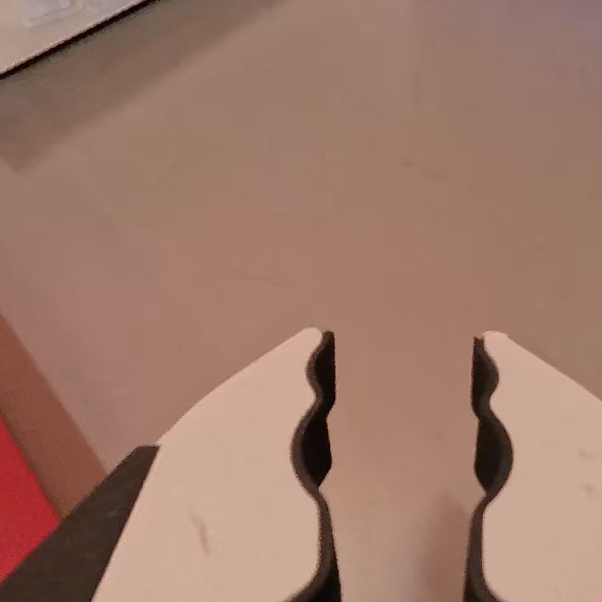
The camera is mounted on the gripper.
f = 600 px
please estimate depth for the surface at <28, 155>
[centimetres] 37.1
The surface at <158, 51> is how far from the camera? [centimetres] 40.2
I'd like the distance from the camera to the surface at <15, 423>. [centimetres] 27.5
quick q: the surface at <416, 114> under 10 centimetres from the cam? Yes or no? No.
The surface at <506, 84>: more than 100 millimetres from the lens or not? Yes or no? Yes.
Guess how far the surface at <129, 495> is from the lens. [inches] 3.4
